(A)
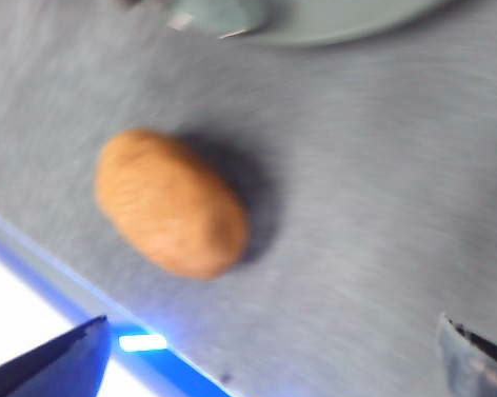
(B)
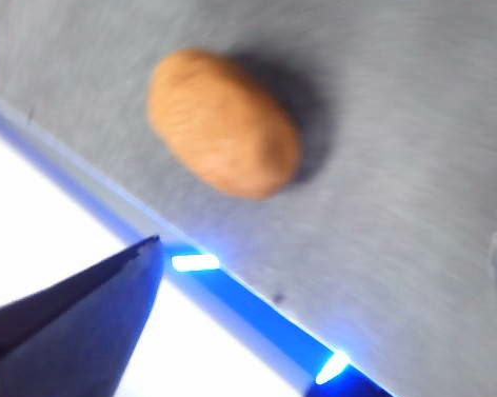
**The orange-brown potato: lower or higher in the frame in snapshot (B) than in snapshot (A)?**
higher

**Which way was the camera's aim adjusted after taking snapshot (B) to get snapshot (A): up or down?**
up

